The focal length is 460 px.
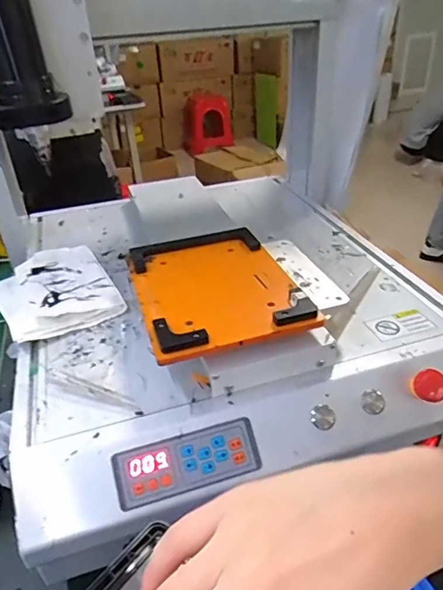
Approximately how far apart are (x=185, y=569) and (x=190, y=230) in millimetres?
537

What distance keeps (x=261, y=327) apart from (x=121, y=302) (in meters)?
0.189

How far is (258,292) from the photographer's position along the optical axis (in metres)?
0.456

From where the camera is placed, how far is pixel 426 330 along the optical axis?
1.522 feet

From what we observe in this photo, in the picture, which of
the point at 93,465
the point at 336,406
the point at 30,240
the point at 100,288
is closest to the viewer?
the point at 93,465

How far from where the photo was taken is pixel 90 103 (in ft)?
1.760

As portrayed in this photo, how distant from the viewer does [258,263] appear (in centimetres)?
49.9

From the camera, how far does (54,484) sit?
35.2 centimetres

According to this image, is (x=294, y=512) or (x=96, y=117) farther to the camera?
(x=96, y=117)

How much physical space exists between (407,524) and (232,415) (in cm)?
21.0

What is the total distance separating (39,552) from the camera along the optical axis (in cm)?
33.9

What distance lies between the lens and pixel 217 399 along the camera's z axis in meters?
0.398

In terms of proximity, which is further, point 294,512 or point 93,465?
point 93,465

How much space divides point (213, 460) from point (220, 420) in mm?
32

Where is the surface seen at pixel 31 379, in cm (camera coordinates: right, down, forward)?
(-18.1, 8.1, 43.6)

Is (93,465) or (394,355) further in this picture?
(394,355)

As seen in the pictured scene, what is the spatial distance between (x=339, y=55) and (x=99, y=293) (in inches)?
19.05

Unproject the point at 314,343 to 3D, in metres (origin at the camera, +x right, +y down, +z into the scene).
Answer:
(0.084, 0.044, 0.414)

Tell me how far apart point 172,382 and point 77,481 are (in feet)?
0.370

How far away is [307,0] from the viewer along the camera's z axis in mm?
616

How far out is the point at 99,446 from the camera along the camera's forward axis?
0.367 metres

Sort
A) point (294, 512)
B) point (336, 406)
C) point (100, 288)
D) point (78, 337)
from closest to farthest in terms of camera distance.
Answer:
1. point (294, 512)
2. point (336, 406)
3. point (78, 337)
4. point (100, 288)

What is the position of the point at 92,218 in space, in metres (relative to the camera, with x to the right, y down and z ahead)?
(-0.216, -0.129, 0.768)
